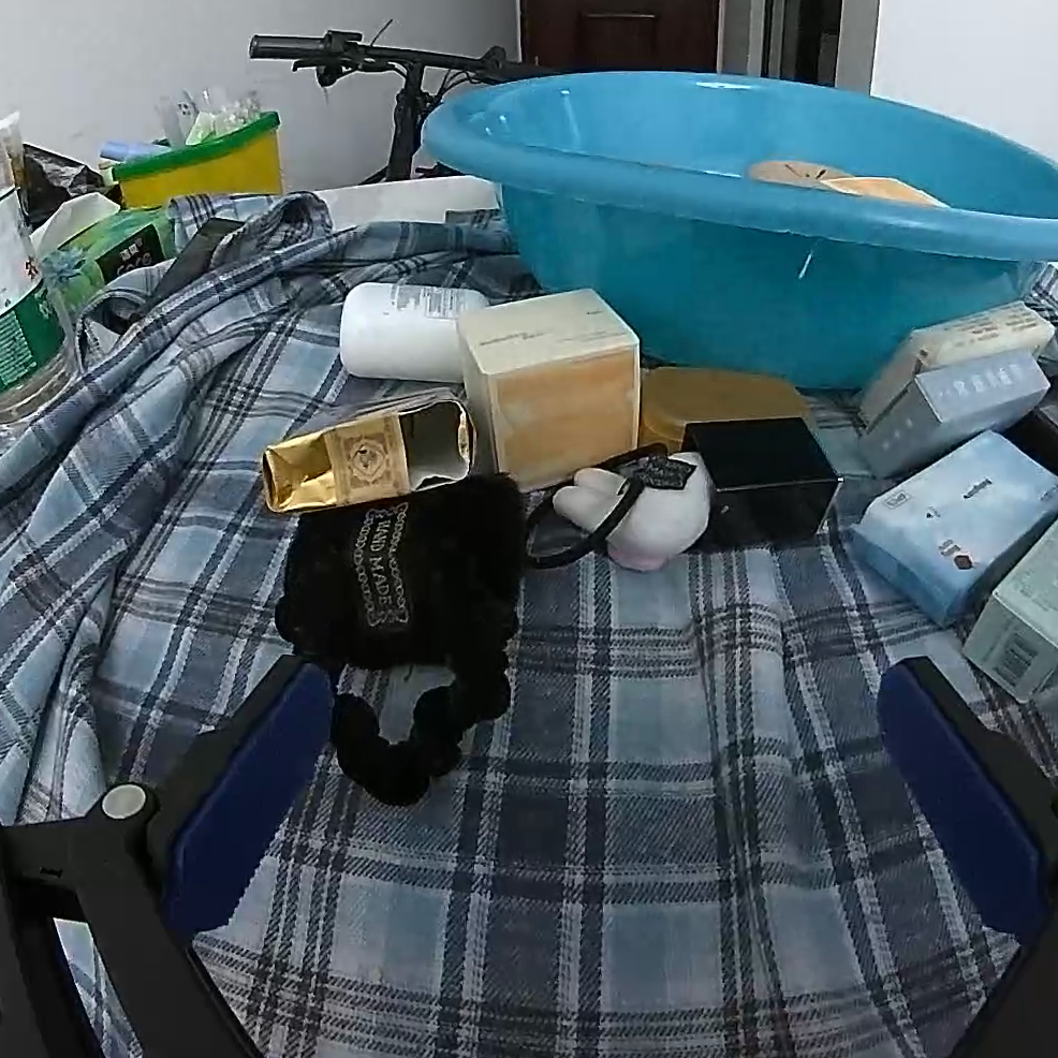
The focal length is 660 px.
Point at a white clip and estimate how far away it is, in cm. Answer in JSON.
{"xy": [640, 513], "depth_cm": 17.5}
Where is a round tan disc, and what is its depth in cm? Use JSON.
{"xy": [795, 170], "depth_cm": 38.3}
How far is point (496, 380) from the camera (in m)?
0.19
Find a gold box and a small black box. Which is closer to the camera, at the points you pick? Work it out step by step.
Gold box: pixel (366, 459), depth ≈ 15.9 cm
Small black box: pixel (763, 465), depth ≈ 18.7 cm
Depths: 15.9 < 18.7
Closer to the camera: gold box
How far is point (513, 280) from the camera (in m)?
0.33
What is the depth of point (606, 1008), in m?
0.10
